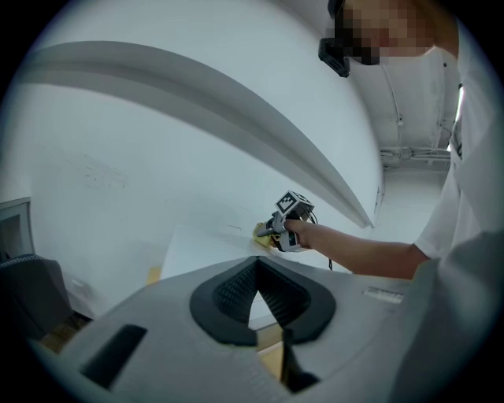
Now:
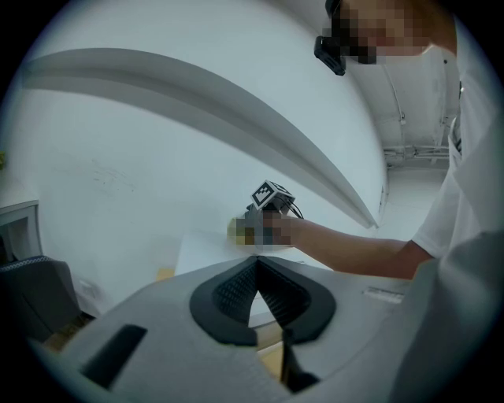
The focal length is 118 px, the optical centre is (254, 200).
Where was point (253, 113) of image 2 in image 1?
[249, 109]
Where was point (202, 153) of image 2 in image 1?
[196, 149]
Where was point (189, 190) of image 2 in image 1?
[182, 188]
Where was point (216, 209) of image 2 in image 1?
[210, 208]
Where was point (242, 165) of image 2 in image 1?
[238, 163]
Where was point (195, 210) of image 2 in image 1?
[188, 208]
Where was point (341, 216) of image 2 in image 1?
[337, 216]
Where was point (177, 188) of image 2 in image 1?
[169, 185]
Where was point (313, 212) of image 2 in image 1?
hidden
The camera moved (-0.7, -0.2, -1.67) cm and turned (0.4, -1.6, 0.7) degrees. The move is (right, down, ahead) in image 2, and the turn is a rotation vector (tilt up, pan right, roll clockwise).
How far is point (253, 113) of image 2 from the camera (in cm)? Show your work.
Match in image 1: (249, 109)
Lens distortion: too large to triangulate
Depth ≈ 45.7 cm
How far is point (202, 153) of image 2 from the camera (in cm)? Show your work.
Match in image 1: (196, 149)
Lens distortion: too large to triangulate
Depth ≈ 45.5 cm
